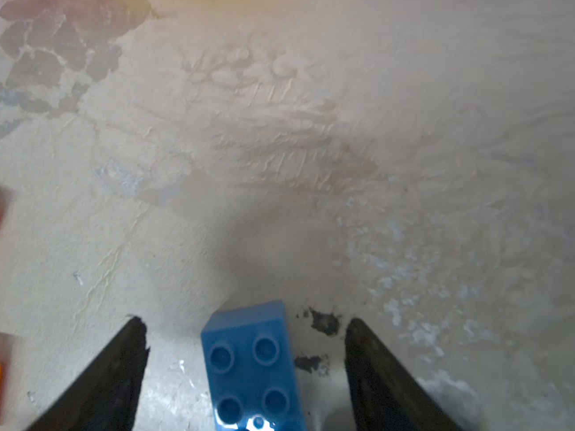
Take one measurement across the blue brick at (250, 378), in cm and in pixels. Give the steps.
Real span ≈ 3.2 cm
Edge pixels: (208, 386), (295, 371)
Span in the image = √((295 - 208)² + (386 - 371)²) = 88 px
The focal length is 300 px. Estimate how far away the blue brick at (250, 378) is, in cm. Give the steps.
Distance = focal length · real span / span in the image = 300 · 3.2 / 88 = 10.9 cm
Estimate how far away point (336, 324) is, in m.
0.12
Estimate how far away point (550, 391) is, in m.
0.11
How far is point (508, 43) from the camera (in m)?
0.13
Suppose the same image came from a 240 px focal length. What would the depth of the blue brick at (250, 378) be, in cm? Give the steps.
Distance = focal length · real span / span in the image = 240 · 3.2 / 88 = 8.7 cm
